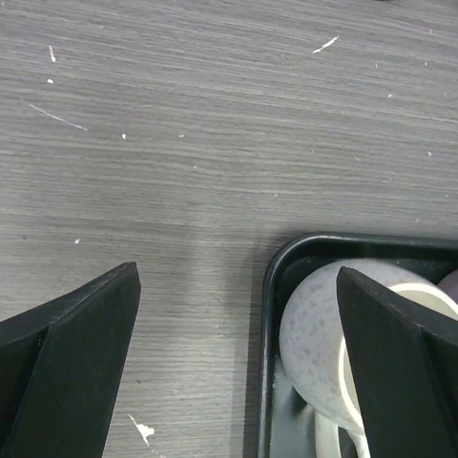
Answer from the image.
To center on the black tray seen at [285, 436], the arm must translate right.
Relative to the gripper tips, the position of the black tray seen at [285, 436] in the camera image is lower.
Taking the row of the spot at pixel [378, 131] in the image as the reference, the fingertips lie below it.
